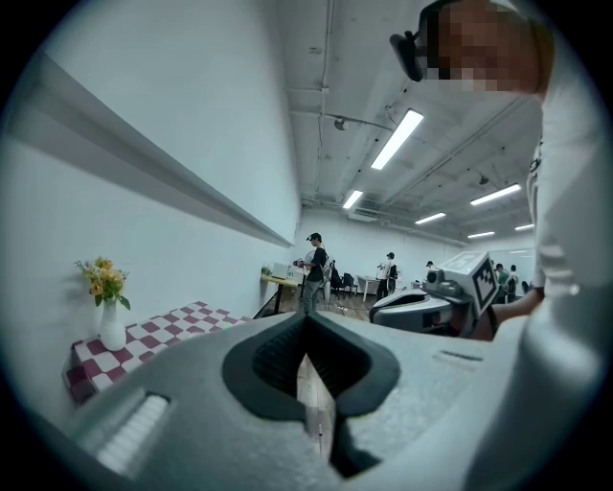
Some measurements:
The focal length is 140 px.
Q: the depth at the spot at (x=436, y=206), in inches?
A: The camera is 159.9 in from the spot at (x=436, y=206).
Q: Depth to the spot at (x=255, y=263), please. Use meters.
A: Somewhere near 1.947 m.
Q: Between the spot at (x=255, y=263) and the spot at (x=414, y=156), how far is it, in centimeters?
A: Estimated: 357.1 cm.
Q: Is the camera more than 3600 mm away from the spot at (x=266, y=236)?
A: No.
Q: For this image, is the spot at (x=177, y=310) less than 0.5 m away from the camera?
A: No.
